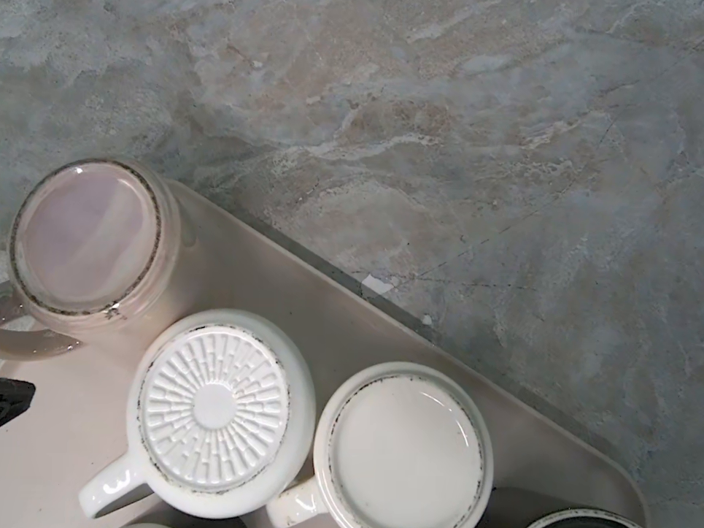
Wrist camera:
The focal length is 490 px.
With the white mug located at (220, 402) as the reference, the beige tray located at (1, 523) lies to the left in the picture.
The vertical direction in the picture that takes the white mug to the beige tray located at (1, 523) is down.
